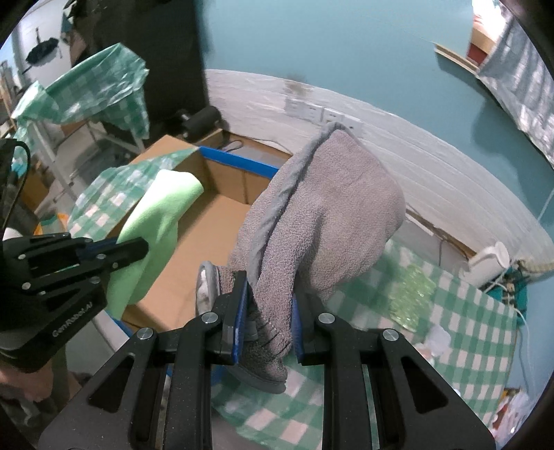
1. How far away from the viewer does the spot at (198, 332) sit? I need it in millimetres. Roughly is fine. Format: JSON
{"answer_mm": 70}
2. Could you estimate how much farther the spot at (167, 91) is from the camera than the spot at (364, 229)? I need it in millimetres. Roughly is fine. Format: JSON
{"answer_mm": 652}
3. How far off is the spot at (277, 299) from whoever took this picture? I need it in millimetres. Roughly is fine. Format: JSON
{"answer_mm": 102}
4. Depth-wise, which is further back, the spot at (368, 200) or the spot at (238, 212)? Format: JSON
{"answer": "spot at (238, 212)"}
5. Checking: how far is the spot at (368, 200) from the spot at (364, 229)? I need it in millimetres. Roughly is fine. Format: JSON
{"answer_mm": 22}
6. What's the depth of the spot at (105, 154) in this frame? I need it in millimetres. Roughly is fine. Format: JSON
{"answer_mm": 1141}
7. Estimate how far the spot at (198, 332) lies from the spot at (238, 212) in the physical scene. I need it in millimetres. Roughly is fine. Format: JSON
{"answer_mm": 349}
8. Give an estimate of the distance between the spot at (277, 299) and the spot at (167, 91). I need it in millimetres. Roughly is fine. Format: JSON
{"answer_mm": 1063}
